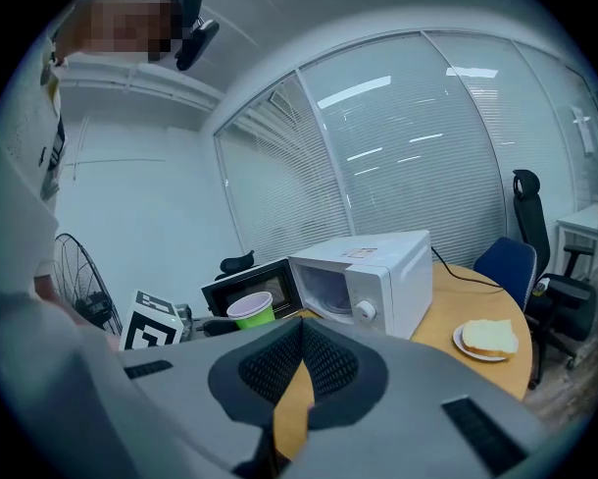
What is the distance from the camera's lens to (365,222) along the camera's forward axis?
91.7cm

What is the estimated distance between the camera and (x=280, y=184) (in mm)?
1139

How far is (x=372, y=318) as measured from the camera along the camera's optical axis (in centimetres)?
23.9

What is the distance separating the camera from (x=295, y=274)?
0.598 m

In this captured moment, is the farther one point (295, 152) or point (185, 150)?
point (185, 150)

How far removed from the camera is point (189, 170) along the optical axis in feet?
4.269

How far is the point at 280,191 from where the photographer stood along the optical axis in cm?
115.6

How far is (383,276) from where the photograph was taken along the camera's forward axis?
0.761 ft

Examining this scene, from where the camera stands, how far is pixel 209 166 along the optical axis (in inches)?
57.42

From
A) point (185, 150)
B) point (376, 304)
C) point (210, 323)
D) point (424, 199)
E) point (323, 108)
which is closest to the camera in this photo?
point (210, 323)

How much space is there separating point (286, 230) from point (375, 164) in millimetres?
807

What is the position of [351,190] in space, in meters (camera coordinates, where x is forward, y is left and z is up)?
(0.914, -0.344, 0.320)

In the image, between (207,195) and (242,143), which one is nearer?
(242,143)

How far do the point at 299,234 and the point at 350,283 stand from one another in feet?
2.906

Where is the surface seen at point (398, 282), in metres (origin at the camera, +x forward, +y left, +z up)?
(0.254, -0.199, -0.085)

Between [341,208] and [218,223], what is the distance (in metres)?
1.270

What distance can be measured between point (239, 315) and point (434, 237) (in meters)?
1.083

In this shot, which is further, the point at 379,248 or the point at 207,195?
the point at 207,195

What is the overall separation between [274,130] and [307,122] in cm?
29.1

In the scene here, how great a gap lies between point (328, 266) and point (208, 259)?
4.439 feet

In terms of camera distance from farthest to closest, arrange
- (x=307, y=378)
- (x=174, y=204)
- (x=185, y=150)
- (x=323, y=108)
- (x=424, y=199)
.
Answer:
1. (x=185, y=150)
2. (x=174, y=204)
3. (x=323, y=108)
4. (x=424, y=199)
5. (x=307, y=378)

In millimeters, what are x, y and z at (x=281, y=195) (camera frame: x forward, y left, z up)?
(1158, 138, 352)

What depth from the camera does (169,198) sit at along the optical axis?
3.612 ft
